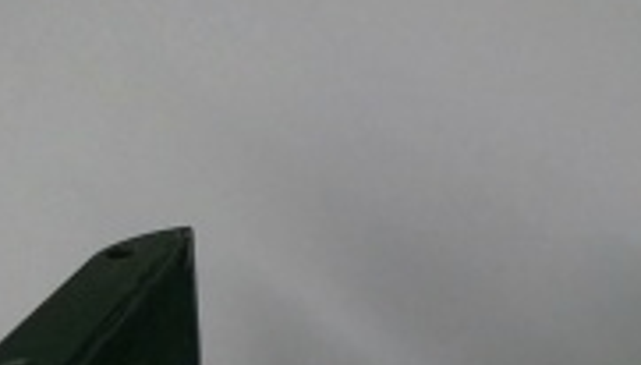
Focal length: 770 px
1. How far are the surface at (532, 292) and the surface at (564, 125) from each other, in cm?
3.8cm.
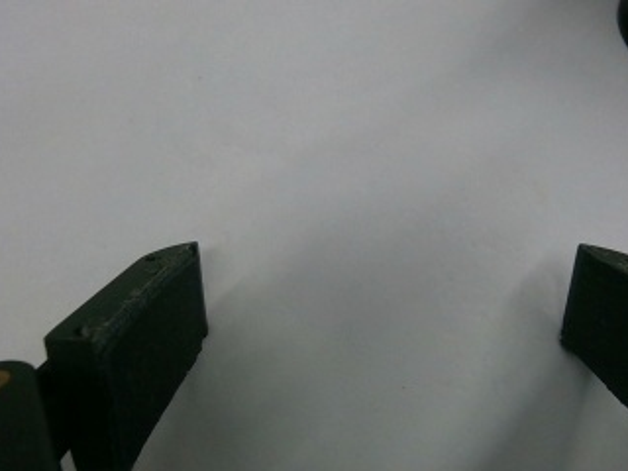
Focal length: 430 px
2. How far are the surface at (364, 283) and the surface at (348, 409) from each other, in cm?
3.0cm.
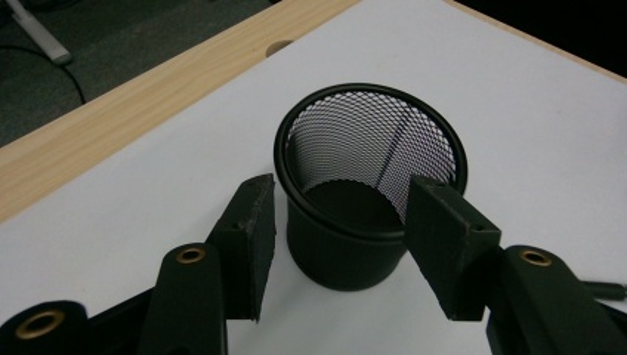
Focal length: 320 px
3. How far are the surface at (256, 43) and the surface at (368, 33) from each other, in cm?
13.2cm.
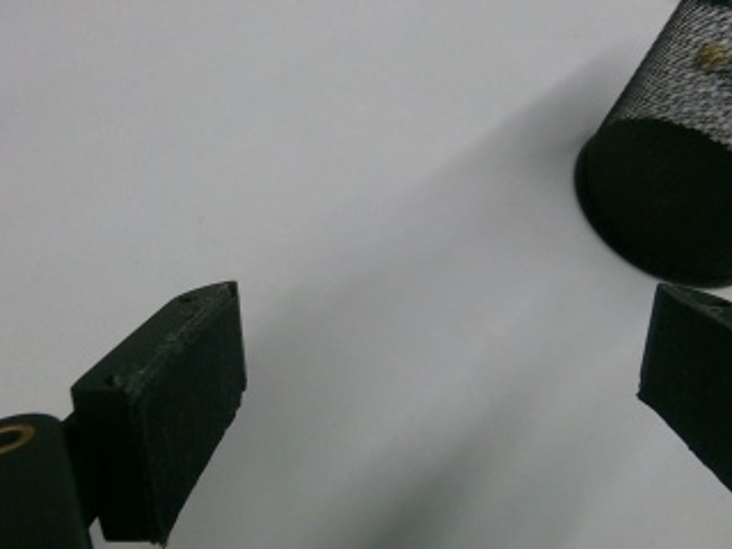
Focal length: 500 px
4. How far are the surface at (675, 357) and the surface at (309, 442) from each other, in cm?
10.7cm.
